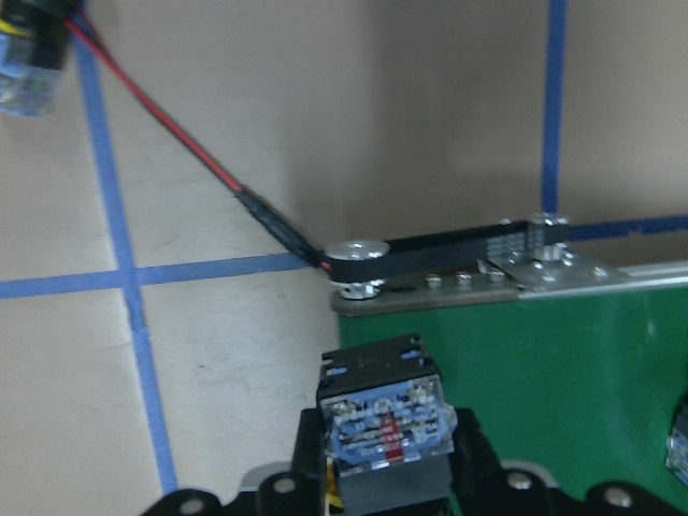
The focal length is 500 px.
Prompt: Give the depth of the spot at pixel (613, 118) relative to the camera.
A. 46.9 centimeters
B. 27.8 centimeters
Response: B.

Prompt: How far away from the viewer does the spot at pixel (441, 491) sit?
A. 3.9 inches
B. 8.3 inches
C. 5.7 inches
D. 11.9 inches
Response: C.

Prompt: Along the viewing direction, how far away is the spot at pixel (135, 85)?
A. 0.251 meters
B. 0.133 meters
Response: A.

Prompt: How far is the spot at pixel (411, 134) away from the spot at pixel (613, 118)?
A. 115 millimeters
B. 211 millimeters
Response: A.

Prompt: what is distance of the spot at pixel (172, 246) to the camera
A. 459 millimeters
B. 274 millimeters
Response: B.

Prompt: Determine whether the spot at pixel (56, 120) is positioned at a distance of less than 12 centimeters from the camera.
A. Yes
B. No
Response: B.

